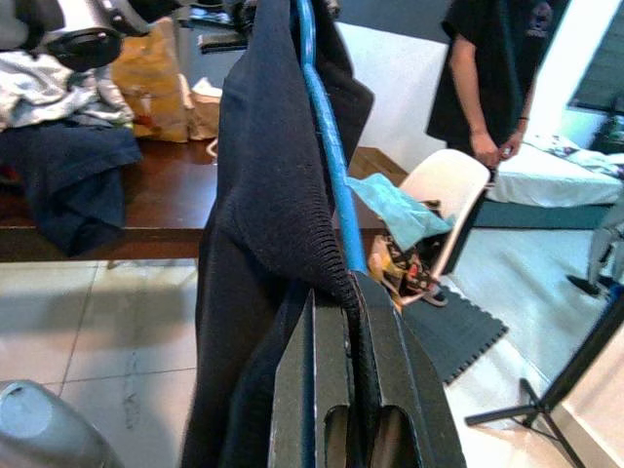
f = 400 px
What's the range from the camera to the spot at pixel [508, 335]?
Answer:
Depth: 1.483 m.
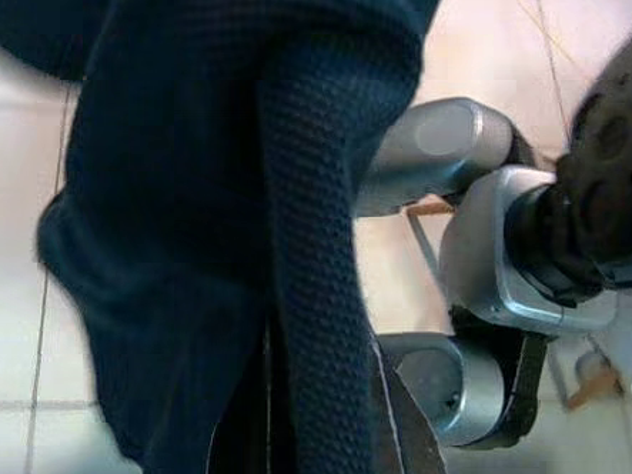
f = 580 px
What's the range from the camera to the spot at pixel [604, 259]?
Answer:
Depth: 0.282 m.
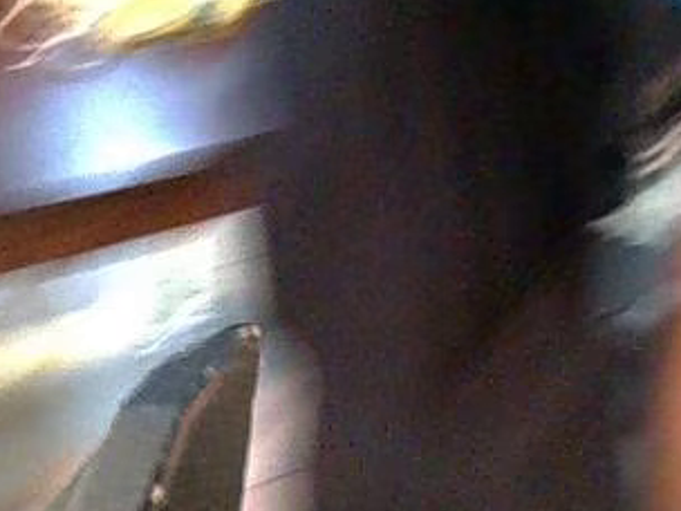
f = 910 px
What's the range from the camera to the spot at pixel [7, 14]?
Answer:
Depth: 0.924 m.
